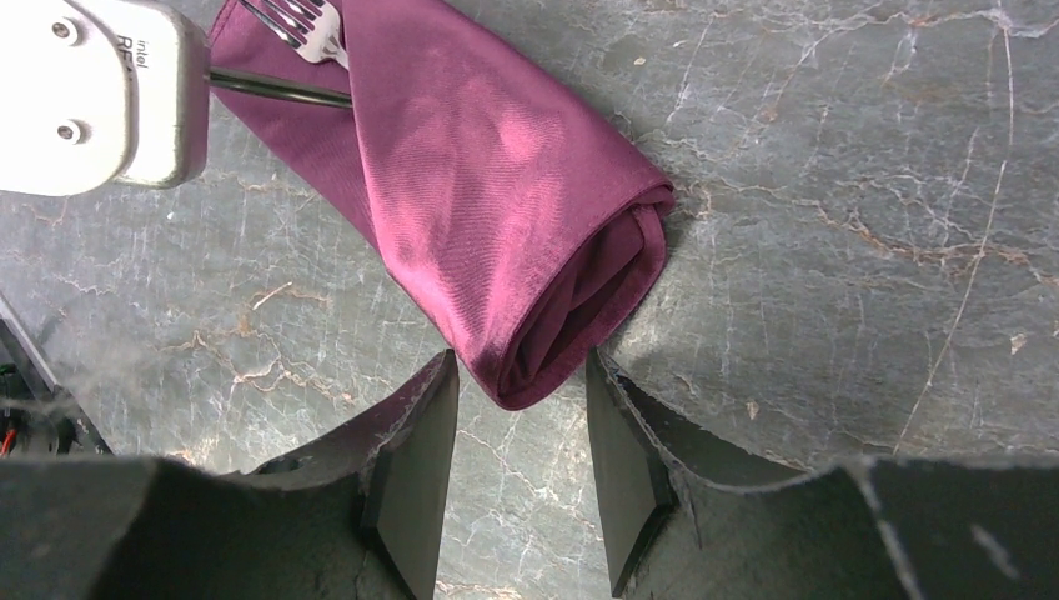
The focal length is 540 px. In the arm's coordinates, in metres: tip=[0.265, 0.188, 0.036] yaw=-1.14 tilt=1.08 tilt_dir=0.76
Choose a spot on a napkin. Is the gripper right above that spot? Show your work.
Napkin: pixel (505, 200)
Going straight down, the gripper lands at: (538, 362)
Error right in the picture ≈ -0.009 m
Error up in the picture ≈ 0.048 m
Picture right, in the arm's axes = (cos(yaw), sin(yaw)) = (cos(-1.14), sin(-1.14)) = (0.418, -0.909)
Picture up, in the arm's axes = (-sin(yaw), cos(yaw)) = (0.909, 0.418)
Move = error right × picture right + error up × picture up = -0.009 × (0.418, -0.909) + 0.048 × (0.909, 0.418) = (0.040, 0.028) m
New position = tip + move = (0.265, 0.188) + (0.040, 0.028) = (0.305, 0.216) m
Length of the move = √(0.040² + 0.028²) = 0.049 m
Lined up (within 0.02 m)? 0.049 ≥ 0.02, so no
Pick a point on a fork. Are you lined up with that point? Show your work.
Fork: pixel (306, 28)
Going straight down, the gripper lands at: (538, 362)
Error right in the picture ≈ -0.122 m
Error up in the picture ≈ 0.149 m
Picture right, in the arm's axes = (cos(yaw), sin(yaw)) = (cos(-1.14), sin(-1.14)) = (0.418, -0.909)
Picture up, in the arm's axes = (-sin(yaw), cos(yaw)) = (0.909, 0.418)
Move = error right × picture right + error up × picture up = -0.122 × (0.418, -0.909) + 0.149 × (0.909, 0.418) = (0.084, 0.173) m
New position = tip + move = (0.265, 0.188) + (0.084, 0.173) = (0.349, 0.361) m
Length of the move = √(0.084² + 0.173²) = 0.192 m
Lined up (within 0.02 m)? 0.192 ≥ 0.02, so no
